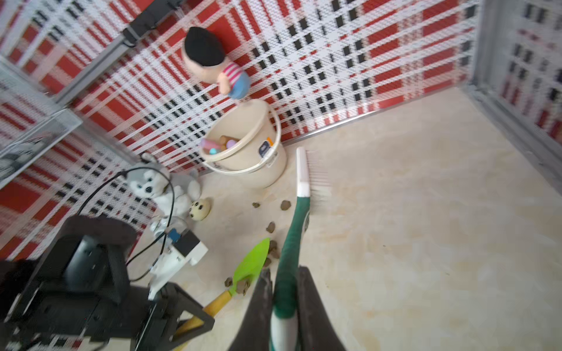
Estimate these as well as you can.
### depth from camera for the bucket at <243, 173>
495 millimetres

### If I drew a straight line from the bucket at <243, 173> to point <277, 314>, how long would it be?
435 millimetres

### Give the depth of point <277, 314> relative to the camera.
74 millimetres

